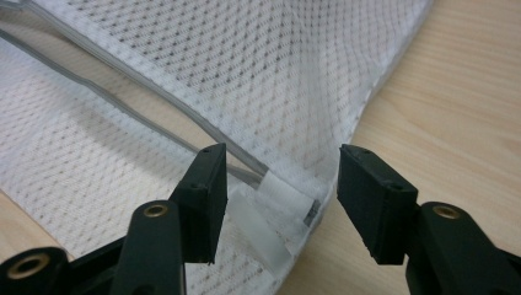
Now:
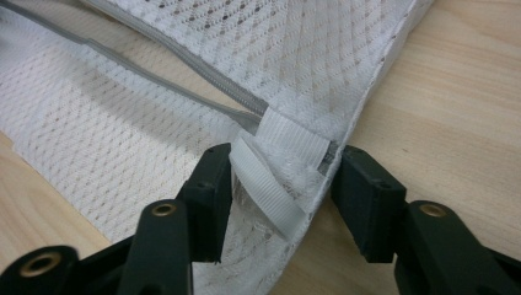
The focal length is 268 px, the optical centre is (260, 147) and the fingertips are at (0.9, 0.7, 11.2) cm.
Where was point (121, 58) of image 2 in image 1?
[115, 100]
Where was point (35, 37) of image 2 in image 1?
[19, 64]
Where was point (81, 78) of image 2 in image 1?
[78, 116]
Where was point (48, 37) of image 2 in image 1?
[35, 66]
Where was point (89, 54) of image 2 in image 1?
[88, 95]
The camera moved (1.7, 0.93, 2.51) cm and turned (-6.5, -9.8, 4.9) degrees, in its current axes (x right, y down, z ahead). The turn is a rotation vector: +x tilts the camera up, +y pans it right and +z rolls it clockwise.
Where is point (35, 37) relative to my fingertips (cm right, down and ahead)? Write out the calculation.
Same point in image 1: (19, 64)
Lens distortion: small
With the camera's turn undone = (19, 64) rotated by (6.5, 9.8, -4.9) degrees = (78, 60)
Disparity in x = 78 - 35 = 43 px
Pixels from centre = 78 - 260 = -182 px
Depth = (focal length * move right - pixels from centre * move ahead) / disparity = (268 * 1.7 - (-182) * 2.51) / 43 = (455.6 - (-456.82)) / 43 = 912.42 / 43 = 21.2 cm
Right of the camera: about -18.0 cm
Down from the camera: about -8.8 cm
Offset = (right, down, depth) - fingertips = (-18.0, -8.8, 21.2) - (0.9, 0.7, 11.2) = (-18.9, -9.5, 10.0) cm
Between the fingers? no
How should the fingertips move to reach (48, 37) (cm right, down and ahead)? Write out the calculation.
Same point in image 1: (35, 66)
Lens distortion: small
With the camera's turn undone = (35, 66) rotated by (6.5, 9.8, -4.9) degrees = (91, 60)
Disparity in x = 91 - 48 = 43 px
Pixels from centre = 91 - 260 = -169 px
Depth = (focal length * move right - pixels from centre * move ahead) / disparity = (268 * 1.7 - (-169) * 2.51) / 43 = (455.6 - (-424.19)) / 43 = 879.79 / 43 = 20.5 cm
Right of the camera: about -16.4 cm
Down from the camera: about -8.5 cm
Offset = (right, down, depth) - fingertips = (-16.4, -8.5, 20.5) - (0.9, 0.7, 11.2) = (-17.3, -9.2, 9.3) cm
Between the fingers? no
